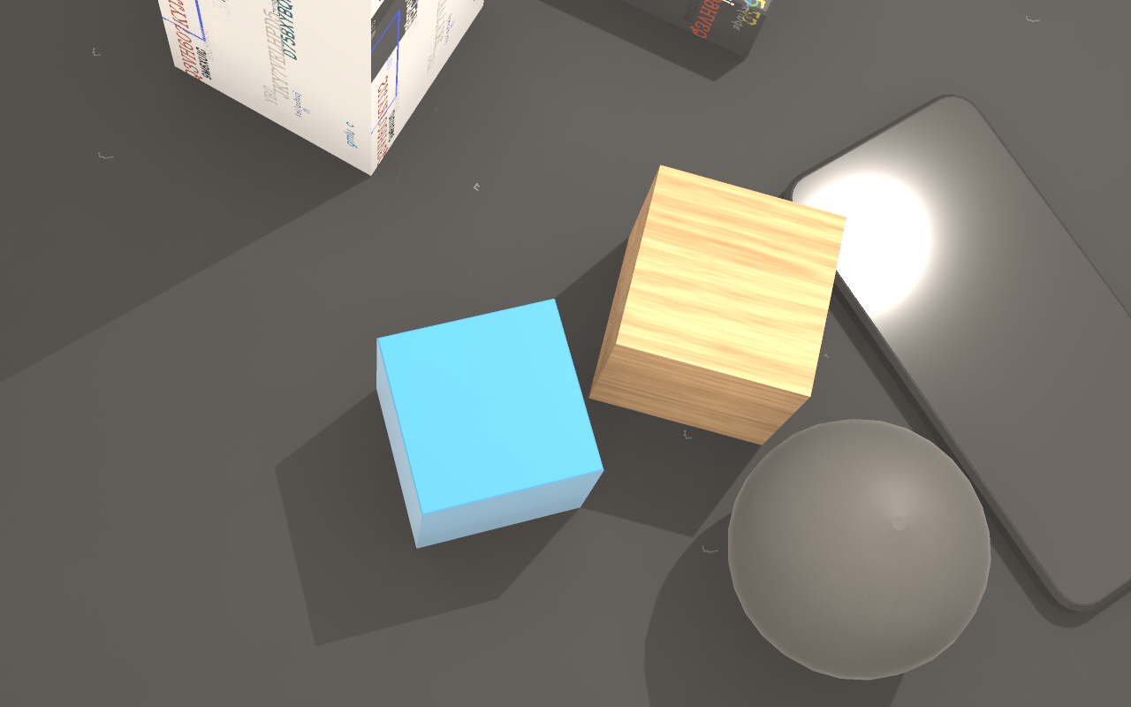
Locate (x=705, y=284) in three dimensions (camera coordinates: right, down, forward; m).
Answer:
(0.036, -0.018, 0.396)

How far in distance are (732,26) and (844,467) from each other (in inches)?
6.06

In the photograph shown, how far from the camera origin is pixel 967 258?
455 millimetres

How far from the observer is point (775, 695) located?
0.419m

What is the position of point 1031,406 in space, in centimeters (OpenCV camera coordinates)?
(13.4, 1.5, 44.4)

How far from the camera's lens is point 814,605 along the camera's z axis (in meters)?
0.371

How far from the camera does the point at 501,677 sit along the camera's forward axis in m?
0.411

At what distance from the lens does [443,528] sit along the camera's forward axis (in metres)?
0.399

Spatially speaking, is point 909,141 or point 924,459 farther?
point 909,141

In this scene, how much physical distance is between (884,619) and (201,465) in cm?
18.5

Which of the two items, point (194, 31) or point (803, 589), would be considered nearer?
point (803, 589)

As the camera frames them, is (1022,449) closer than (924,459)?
No

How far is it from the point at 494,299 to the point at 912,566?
14.4 cm

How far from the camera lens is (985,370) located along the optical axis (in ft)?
1.461

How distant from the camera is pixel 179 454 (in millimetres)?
418

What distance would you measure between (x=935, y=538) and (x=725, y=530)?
0.076 m

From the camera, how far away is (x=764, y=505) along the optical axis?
0.382 m
